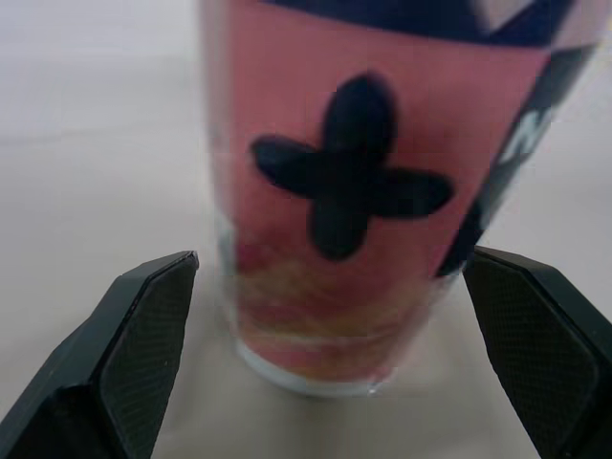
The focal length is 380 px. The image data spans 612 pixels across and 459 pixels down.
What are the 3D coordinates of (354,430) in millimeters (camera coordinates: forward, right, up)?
(94, 12, -51)

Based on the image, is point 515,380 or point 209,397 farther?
point 209,397

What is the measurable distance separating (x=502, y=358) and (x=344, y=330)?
0.111 feet

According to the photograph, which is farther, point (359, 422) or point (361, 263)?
point (359, 422)

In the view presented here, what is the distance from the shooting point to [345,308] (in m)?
0.078

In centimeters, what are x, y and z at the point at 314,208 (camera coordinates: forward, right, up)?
(6.2, 0.1, 0.3)

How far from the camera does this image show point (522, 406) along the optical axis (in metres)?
0.073

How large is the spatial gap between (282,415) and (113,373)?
0.051 m

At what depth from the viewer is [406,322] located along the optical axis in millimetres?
88

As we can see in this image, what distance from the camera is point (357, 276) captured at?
0.071 metres

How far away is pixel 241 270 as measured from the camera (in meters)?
0.083

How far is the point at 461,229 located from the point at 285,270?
3.5 centimetres

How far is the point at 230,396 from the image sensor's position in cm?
9.7

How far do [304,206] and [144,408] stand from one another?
47 millimetres

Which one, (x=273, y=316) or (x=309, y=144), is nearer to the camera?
(x=309, y=144)

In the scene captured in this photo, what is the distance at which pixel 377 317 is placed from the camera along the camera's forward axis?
8.1cm

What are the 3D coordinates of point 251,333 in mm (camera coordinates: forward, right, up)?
(99, -15, -27)

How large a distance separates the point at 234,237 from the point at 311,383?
0.158ft

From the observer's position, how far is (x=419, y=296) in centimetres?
8.2

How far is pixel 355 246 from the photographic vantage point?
65 mm

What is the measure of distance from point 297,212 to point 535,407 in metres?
0.057
